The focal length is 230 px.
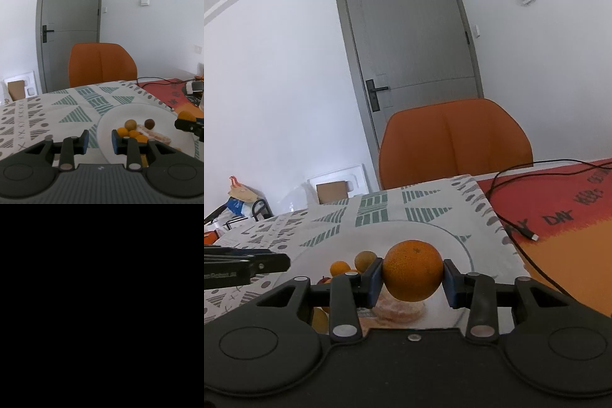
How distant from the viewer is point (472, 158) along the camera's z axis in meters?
0.708

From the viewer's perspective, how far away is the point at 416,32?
1.292m

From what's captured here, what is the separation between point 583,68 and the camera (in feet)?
1.622

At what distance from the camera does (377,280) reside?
109 millimetres

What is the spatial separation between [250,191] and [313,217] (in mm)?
1598

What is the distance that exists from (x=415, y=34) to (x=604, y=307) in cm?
171.2

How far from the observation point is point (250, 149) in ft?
5.115

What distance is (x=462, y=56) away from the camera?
1368 millimetres

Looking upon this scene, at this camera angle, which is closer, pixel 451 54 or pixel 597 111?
pixel 597 111

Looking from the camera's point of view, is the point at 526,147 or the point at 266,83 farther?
the point at 266,83

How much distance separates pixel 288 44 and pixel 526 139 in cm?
169.8

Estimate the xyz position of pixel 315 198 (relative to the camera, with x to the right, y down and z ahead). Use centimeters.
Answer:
(-68.5, -4.0, 165.4)

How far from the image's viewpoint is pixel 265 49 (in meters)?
1.247

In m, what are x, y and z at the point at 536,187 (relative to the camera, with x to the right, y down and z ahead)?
(0.232, -0.031, 0.379)

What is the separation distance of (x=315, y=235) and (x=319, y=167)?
4.661 ft

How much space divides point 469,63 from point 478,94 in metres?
0.235

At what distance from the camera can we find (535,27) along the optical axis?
2.106 ft

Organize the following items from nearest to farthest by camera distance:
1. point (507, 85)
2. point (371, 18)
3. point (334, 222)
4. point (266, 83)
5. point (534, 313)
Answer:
1. point (534, 313)
2. point (334, 222)
3. point (507, 85)
4. point (371, 18)
5. point (266, 83)

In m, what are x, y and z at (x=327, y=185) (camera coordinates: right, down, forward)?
(-0.594, -0.135, 1.667)

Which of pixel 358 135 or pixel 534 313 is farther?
pixel 358 135

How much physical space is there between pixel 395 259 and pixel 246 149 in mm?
2005

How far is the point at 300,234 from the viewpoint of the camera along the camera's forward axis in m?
0.390

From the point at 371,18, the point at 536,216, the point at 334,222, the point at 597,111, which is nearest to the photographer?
the point at 536,216
